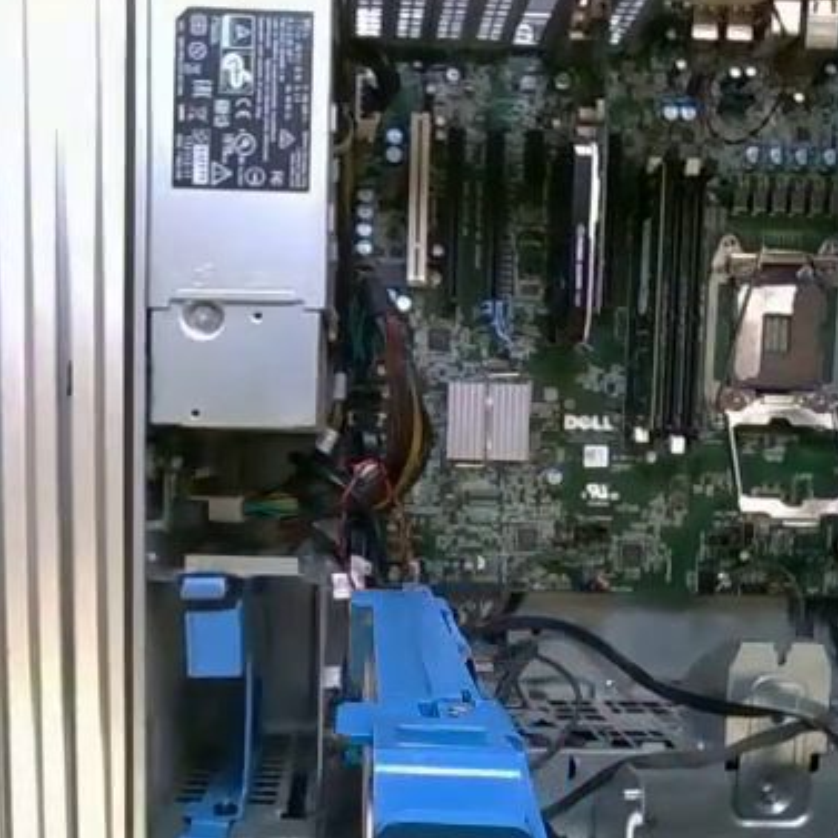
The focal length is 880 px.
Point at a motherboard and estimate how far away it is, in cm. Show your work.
Pixel: (659, 263)
Opposite edges: (652, 47), (652, 592)
Span in pixels = 592 - 47 = 545 px
Physical span ≈ 29.5 cm
Depth = focal length × physical span / span in pixels = 880 × 29.5 / 545 = 47.6 cm
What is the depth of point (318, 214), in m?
0.330
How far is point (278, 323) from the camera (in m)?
0.335
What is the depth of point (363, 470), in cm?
44.7
